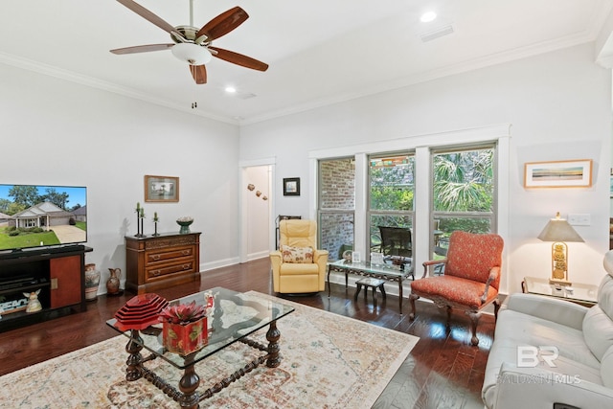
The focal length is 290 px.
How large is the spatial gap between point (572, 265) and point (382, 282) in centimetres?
204

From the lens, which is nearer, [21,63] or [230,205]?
[21,63]

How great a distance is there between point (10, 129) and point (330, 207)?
441 cm

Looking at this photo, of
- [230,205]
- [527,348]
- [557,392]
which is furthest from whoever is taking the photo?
[230,205]

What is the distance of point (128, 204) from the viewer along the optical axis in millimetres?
4543

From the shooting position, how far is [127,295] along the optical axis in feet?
13.8

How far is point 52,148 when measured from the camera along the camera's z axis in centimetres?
379

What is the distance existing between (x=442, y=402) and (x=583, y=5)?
137 inches

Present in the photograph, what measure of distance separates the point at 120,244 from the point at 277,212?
2610 mm

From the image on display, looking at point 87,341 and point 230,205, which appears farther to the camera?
point 230,205

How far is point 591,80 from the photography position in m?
2.96

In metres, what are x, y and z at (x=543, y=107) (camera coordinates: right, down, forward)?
(2.62, -1.07, 3.18)

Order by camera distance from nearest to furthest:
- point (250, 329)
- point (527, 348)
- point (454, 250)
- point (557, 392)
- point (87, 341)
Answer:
point (557, 392), point (527, 348), point (250, 329), point (87, 341), point (454, 250)

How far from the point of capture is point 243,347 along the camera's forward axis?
260 cm

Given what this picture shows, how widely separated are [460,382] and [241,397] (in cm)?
161

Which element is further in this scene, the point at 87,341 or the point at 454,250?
the point at 454,250

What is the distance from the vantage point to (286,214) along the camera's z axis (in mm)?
5402

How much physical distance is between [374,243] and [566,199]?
2.35m

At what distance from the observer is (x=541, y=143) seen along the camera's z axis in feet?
10.5

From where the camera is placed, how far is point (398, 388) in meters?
2.09

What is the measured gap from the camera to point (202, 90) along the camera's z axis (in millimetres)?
4508

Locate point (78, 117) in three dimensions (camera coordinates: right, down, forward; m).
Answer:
(-3.17, -1.21, 4.00)

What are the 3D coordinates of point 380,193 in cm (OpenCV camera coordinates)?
(116, -18, 450)
